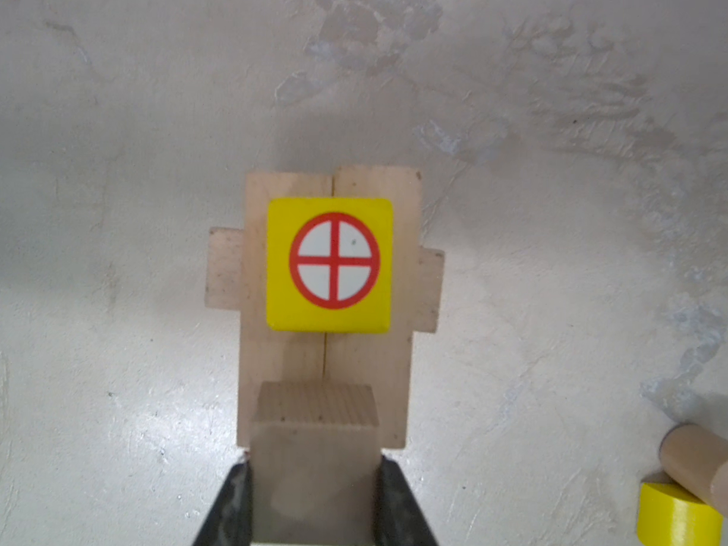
### How far from the yellow cylinder @ [680, 524] is the small tan cube @ [313, 425]?
1) 23.0cm 2) 7.1cm 3) 12.8cm
1

### What is the true 3D distance from the red-marked yellow cube @ [328, 264] to the block tower @ [372, 369]?
1) 1.4cm 2) 2.3cm 3) 3.7cm 4) 6.1cm
3

### how far pixel [705, 351] from pixel [366, 123]
1) 13.4cm 2) 20.6cm
2

### distance from camera to the block tower @ [372, 369]?
1) 5.6cm 2) 11.5cm
2

